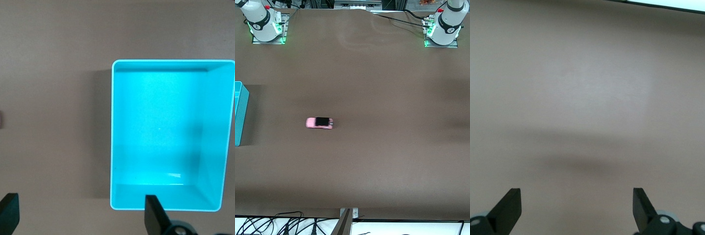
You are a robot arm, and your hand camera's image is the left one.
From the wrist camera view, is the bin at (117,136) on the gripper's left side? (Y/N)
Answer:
N.
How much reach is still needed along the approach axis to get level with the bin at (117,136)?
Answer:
0.329 meters.
